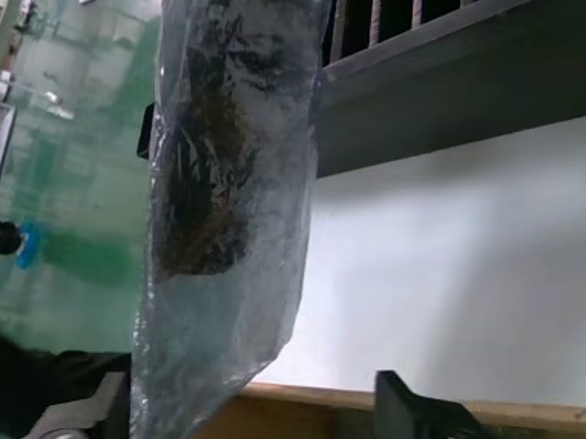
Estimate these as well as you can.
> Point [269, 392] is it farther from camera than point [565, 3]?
yes
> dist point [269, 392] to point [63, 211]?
3676 millimeters
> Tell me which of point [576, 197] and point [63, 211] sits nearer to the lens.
point [576, 197]
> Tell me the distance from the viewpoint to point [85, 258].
3203 millimeters
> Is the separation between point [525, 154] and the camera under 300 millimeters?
no
